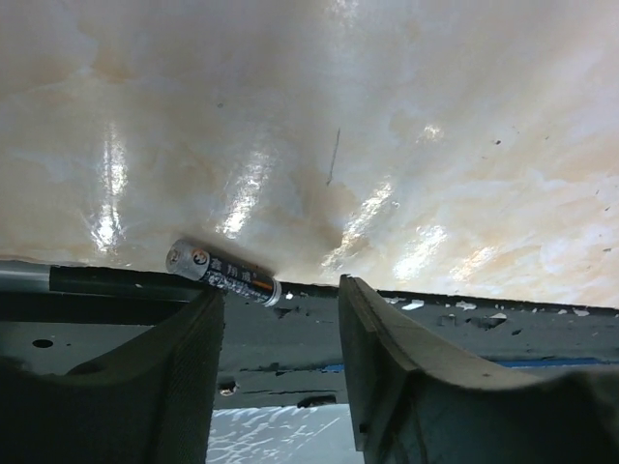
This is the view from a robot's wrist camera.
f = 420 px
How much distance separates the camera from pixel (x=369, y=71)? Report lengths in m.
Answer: 0.096 m
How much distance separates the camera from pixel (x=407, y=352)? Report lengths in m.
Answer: 0.089 m
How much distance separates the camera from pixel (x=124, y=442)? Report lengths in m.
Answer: 0.055 m
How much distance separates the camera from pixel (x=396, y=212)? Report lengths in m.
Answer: 0.139 m
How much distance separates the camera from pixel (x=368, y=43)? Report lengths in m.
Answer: 0.090 m
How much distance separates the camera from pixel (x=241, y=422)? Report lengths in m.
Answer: 0.263 m
